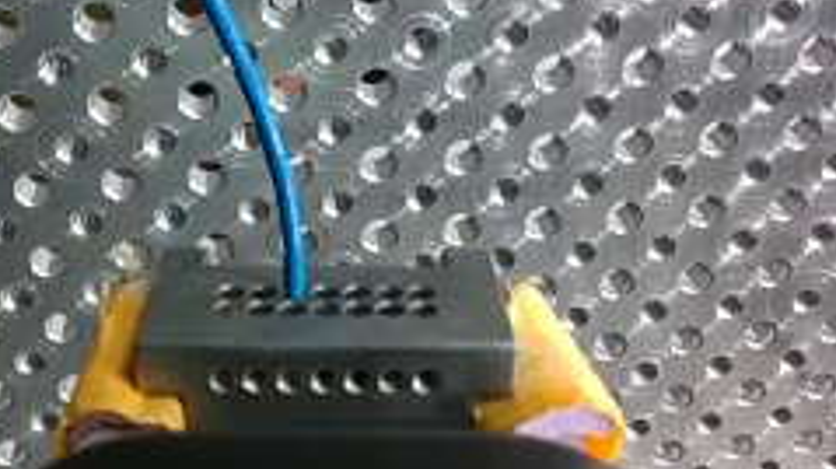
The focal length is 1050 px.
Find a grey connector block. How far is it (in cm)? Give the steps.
Position in the image: (372, 355)
Edges: (141, 342), (511, 337)
Span in the image = √((511 − 141)² + (342 − 337)²) = 370 px
True span ≈ 4.0 cm
Distance = focal length × true span / span in the image = 1050 × 4.0 / 370 = 11.4 cm
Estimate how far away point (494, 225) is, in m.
0.258
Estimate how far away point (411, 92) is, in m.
0.238
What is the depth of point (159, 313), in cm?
11.9
